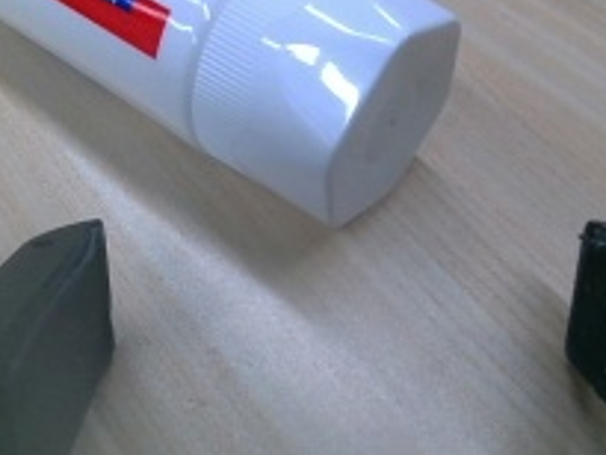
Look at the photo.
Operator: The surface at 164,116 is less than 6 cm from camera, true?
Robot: Nope.
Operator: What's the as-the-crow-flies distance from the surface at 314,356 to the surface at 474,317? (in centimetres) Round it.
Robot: Approximately 3 cm.
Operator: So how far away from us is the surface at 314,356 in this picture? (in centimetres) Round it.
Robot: It's roughly 11 cm from the lens.
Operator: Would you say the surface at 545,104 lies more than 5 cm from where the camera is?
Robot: Yep.
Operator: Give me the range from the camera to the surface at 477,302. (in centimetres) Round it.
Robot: I'd estimate 11 cm.
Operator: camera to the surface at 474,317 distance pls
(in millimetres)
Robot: Somewhere near 111 mm.
